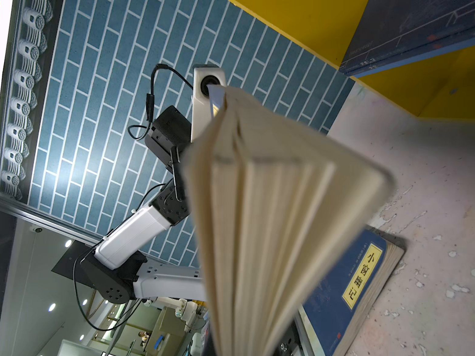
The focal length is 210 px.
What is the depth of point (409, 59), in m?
0.203
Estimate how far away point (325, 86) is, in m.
0.643
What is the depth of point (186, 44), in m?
0.597
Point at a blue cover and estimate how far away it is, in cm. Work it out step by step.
Location: (327, 310)
Endpoints: (316, 332), (371, 232)
Size in the image = sqrt((371 - 316)^2 + (332 - 232)^2) = 114 px
True size ≈ 18.2 cm
Depth = focal length * true size / size in the image = 210 * 18.2 / 114 = 33.5 cm
